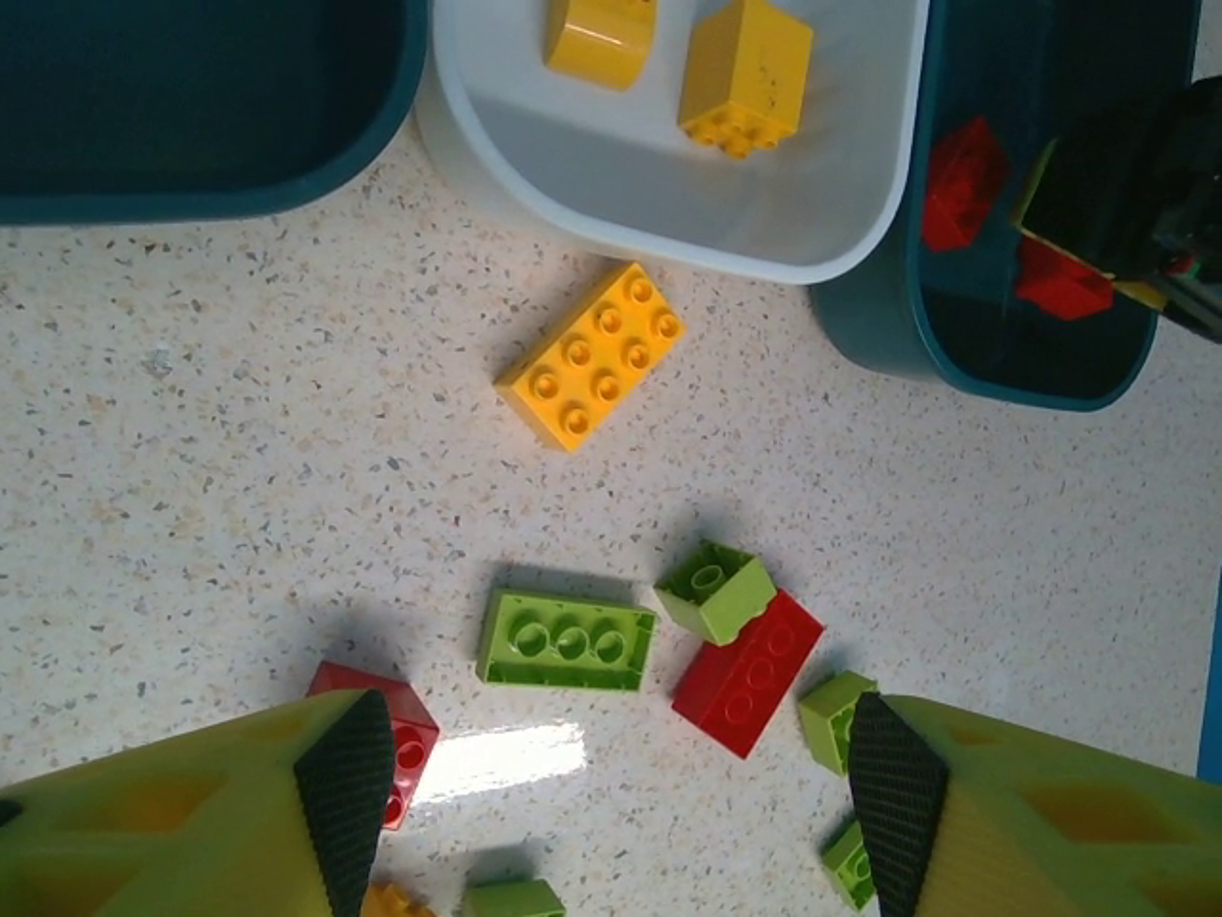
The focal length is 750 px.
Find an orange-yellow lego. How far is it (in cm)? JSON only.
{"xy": [594, 356], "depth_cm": 25.2}
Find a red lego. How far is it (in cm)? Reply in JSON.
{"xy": [749, 675], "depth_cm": 29.5}
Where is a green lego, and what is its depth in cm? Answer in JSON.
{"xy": [566, 640], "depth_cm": 27.2}
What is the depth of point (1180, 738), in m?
0.514
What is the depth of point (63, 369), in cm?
19.9
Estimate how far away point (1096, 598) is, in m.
0.448
